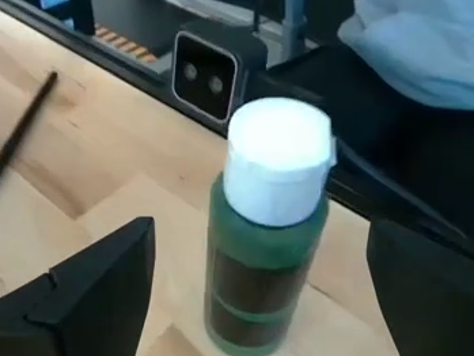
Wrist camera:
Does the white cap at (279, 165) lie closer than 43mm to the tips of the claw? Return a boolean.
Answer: True
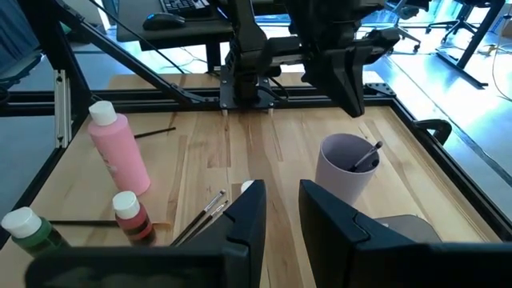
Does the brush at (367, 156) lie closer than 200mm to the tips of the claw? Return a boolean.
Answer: False
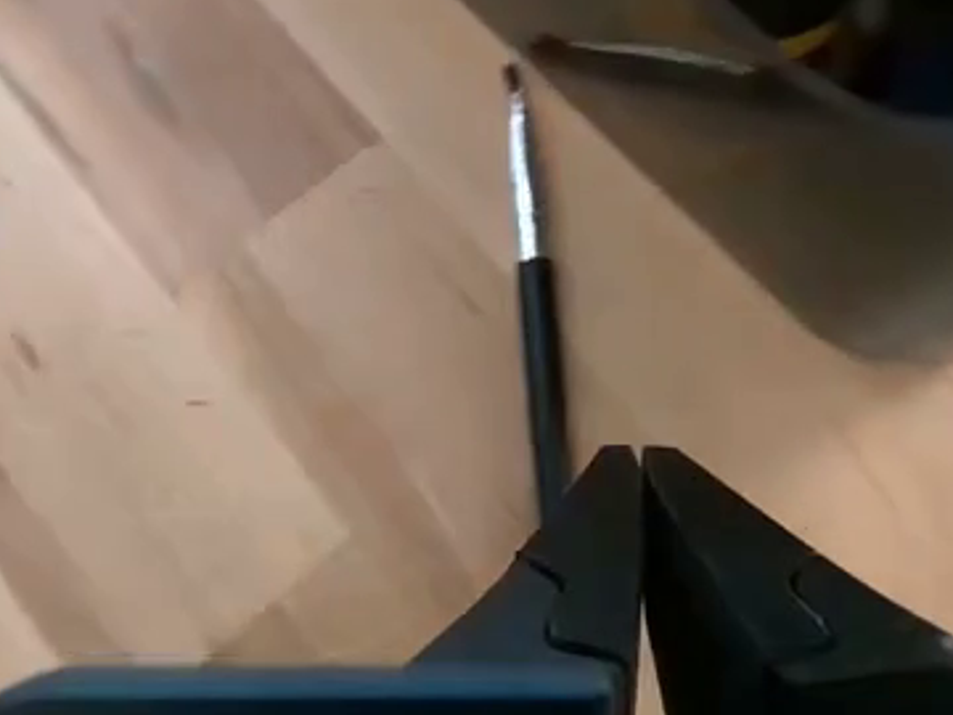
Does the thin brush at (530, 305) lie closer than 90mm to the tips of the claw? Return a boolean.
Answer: True
